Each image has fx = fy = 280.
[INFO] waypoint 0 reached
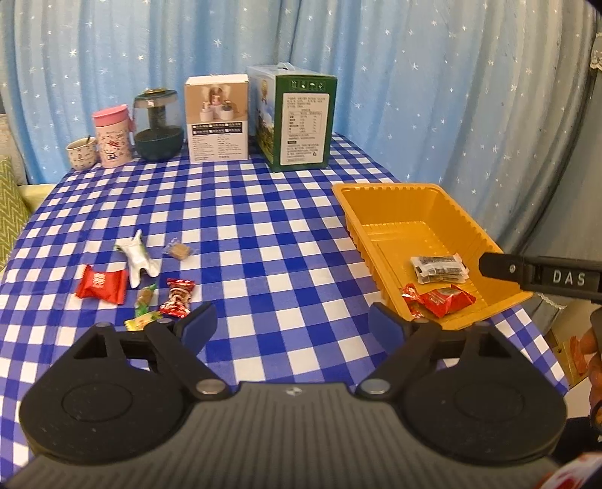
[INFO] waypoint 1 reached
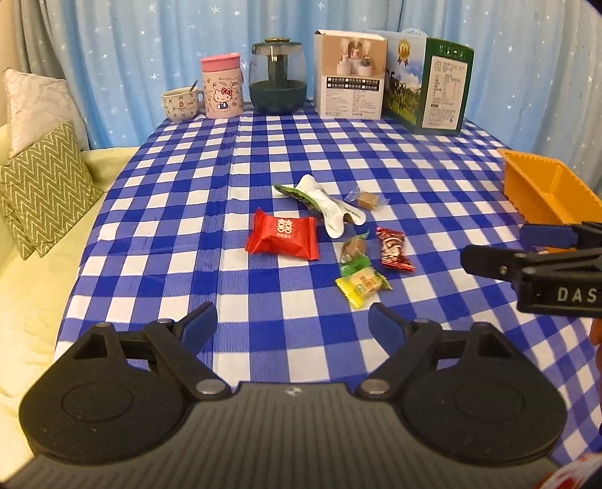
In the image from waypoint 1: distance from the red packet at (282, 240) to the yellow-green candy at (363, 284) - 0.082 m.
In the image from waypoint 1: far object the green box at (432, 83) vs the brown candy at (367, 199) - The green box.
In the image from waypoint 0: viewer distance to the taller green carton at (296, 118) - 0.506 m.
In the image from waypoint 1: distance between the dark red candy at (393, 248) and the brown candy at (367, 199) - 0.086 m.
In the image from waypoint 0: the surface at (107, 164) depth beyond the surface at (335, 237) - 0.134 m.
